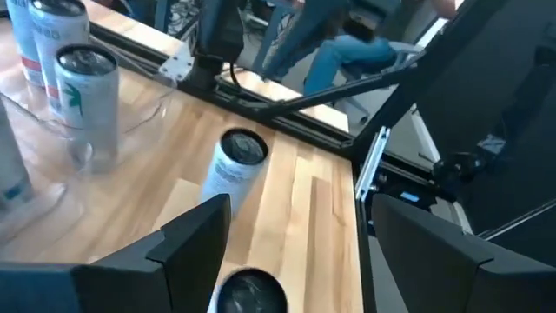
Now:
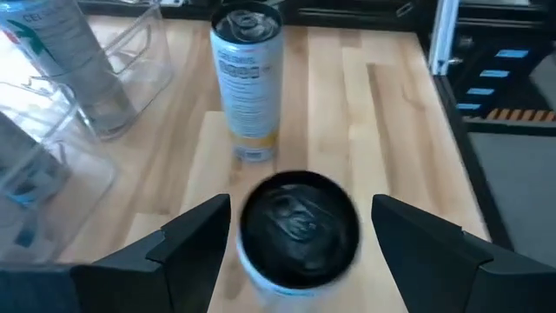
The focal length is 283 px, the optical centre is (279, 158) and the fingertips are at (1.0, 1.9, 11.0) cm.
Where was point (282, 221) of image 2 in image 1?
[239, 301]
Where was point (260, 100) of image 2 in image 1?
[234, 196]
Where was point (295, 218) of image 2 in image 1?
[249, 301]
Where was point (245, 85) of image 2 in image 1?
[227, 185]
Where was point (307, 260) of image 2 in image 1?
out of view
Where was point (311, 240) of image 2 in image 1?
out of view
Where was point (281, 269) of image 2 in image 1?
out of view
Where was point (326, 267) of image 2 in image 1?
out of view
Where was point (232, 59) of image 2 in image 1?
[227, 168]
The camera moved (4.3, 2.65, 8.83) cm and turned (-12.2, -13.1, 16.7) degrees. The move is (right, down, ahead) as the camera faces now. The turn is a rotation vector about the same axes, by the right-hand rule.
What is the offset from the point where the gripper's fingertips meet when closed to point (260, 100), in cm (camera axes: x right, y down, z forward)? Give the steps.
In image 1: (234, 196)
Lens distortion: small
With the camera's turn undone = (234, 196) rotated by (12.2, 13.1, -16.7) degrees = (302, 138)
Parallax in x = 302 - 260 = 42 px
Pixels from centre = 302 - 279 = 23 px
Depth = (focal length * move right - pixels from centre * move ahead) / parallax = (283 * 4.3 - 23 * 8.83) / 42 = (1216.9 - 203.09) / 42 = 1013.81 / 42 = 24.1 cm
Right of the camera = (x - centre x) * depth / focal length = (260 - 279) * 24.1 / 283 = -1.6 cm
Down from the camera = (y - centre y) * depth / focal length = (100 - 158) * 24.1 / 283 = -4.9 cm
Offset = (right, down, depth) - fingertips = (-1.6, -4.9, 24.1) - (1.0, 1.9, 11.0) = (-2.6, -6.8, 13.1) cm
Between the fingers? no
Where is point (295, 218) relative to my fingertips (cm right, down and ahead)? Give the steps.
In image 1: (249, 301)
Lens distortion: small
With the camera's turn undone = (249, 301) rotated by (12.2, 13.1, -16.7) degrees = (345, 227)
Parallax in x = 345 - 295 = 50 px
Pixels from centre = 345 - 279 = 66 px
Depth = (focal length * move right - pixels from centre * move ahead) / parallax = (283 * 4.3 - 66 * 8.83) / 50 = (1216.9 - 582.78) / 50 = 634.12 / 50 = 12.7 cm
Right of the camera = (x - centre x) * depth / focal length = (295 - 279) * 12.7 / 283 = 0.7 cm
Down from the camera = (y - centre y) * depth / focal length = (218 - 158) * 12.7 / 283 = 2.7 cm
Offset = (right, down, depth) - fingertips = (0.7, 2.7, 12.7) - (1.0, 1.9, 11.0) = (-0.3, 0.8, 1.7) cm
Between the fingers? maybe
